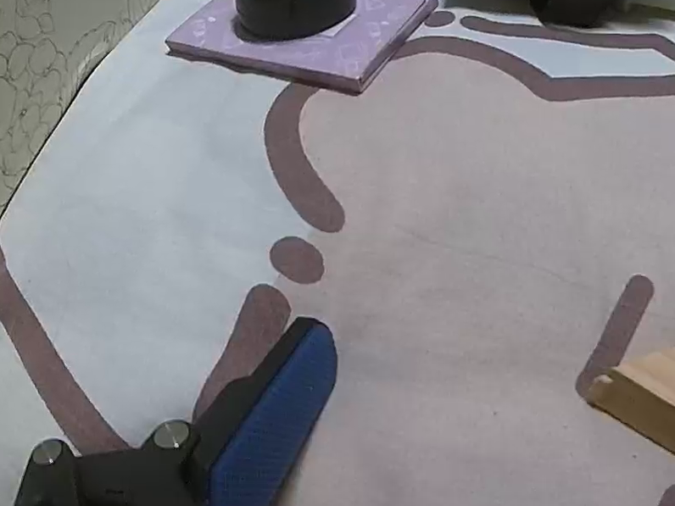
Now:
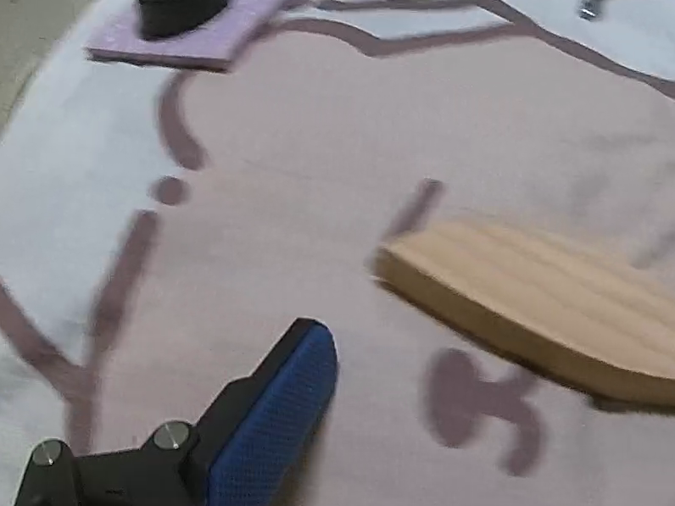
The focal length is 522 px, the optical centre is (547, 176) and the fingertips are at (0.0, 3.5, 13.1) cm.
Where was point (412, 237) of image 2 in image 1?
[643, 360]
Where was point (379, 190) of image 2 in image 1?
[579, 285]
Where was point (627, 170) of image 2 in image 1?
out of view
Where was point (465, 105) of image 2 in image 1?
[665, 175]
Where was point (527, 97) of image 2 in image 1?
out of view
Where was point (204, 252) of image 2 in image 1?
[354, 352]
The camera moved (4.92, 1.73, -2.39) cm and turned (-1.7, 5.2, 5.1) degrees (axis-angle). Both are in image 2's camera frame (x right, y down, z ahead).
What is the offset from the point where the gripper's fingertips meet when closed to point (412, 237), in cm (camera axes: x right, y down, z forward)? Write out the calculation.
Same point in image 1: (643, 360)
Lens distortion: small
With the camera's turn undone = (643, 360) rotated by (1.7, -5.2, -5.1) degrees = (609, 333)
Parallax in x = 609 - 412 = 197 px
Pixels from centre = 609 - 547 = 62 px
Depth = (focal length * move right - pixels from centre * move ahead) / parallax = (522 * 4.92 - 62 * (-2.39)) / 197 = (2568.24 - (-148.18)) / 197 = 2716.42 / 197 = 13.8 cm
Right of the camera ≈ -3.7 cm
Down from the camera ≈ 1.7 cm
From the fingertips = (right, down, depth) - fingertips = (-3.7, 1.7, 13.8) - (0.0, 3.5, 13.1) = (-3.7, -1.8, 0.7) cm
Between the fingers? maybe
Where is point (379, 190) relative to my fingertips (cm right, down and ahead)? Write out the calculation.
Same point in image 1: (579, 285)
Lens distortion: small
With the camera's turn undone = (579, 285) rotated by (1.7, -5.2, -5.1) degrees = (540, 268)
Parallax in x = 540 - 379 = 161 px
Pixels from centre = 540 - 547 = -7 px
Depth = (focal length * move right - pixels from centre * move ahead) / parallax = (522 * 4.92 - (-7) * (-2.39)) / 161 = (2568.24 - 16.73) / 161 = 2551.51 / 161 = 15.8 cm
Right of the camera ≈ -5.3 cm
Down from the camera ≈ 0.4 cm
From the fingertips = (right, down, depth) - fingertips = (-5.3, 0.4, 15.8) - (0.0, 3.5, 13.1) = (-5.3, -3.1, 2.7) cm
Between the fingers? no
